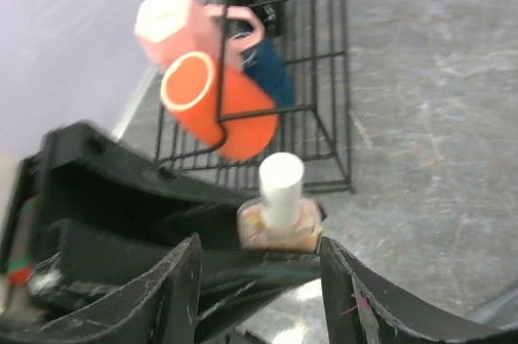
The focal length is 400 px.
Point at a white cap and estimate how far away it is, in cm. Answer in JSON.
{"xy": [282, 168], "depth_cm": 14.8}
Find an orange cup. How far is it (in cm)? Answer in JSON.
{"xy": [189, 86], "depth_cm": 35.6}
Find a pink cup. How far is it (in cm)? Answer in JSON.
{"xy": [175, 25], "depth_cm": 37.6}
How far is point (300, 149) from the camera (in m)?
0.57
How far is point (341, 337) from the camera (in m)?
0.11
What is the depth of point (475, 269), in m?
0.46
